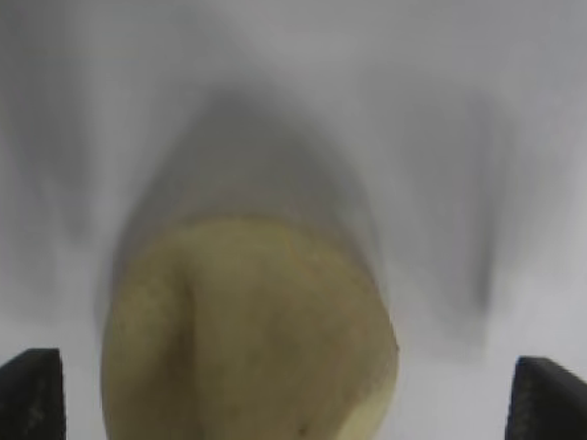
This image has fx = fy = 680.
Along the viewing direction, how far away is the spot at pixel 422,186?
143 mm

Along the viewing direction, how far away is the spot at pixel 0,204?
152 mm

Along the viewing direction, how far away is the spot at pixel 57,187?
150 mm

